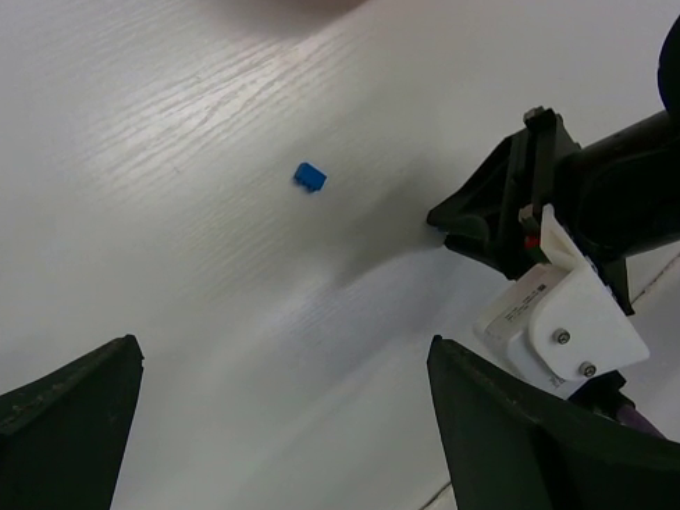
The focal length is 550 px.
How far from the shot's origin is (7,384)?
0.251 m

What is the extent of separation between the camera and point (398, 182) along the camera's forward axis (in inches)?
13.86

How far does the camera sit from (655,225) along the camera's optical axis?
242mm

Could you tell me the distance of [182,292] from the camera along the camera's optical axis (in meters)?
0.290

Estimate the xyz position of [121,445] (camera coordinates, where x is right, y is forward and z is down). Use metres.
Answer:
(-0.055, 0.131, 0.048)

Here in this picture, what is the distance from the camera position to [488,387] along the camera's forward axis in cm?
10.6

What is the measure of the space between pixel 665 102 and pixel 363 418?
9.63 inches

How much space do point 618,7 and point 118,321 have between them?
16.89 inches

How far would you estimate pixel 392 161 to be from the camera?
349mm

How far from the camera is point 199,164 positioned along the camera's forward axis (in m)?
0.291

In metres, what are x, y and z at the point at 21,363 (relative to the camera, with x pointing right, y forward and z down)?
(-0.156, 0.254, 0.053)

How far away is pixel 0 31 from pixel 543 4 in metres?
0.346

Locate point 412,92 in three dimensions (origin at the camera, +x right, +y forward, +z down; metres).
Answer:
(0.045, 0.354, -0.103)

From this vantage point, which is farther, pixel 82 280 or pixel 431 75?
pixel 431 75

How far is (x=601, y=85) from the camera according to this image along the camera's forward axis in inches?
17.16

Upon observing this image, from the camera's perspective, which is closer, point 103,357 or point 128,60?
point 103,357

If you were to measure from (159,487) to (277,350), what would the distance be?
100 mm

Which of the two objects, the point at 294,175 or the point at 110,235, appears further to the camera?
the point at 294,175

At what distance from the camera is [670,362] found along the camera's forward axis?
494 mm

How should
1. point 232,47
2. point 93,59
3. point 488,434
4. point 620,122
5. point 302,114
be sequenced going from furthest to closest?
point 620,122 > point 302,114 > point 232,47 > point 93,59 > point 488,434

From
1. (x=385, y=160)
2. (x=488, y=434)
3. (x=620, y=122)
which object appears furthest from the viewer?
(x=620, y=122)

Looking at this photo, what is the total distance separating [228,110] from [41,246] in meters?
0.120

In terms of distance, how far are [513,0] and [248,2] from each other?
19.4 centimetres
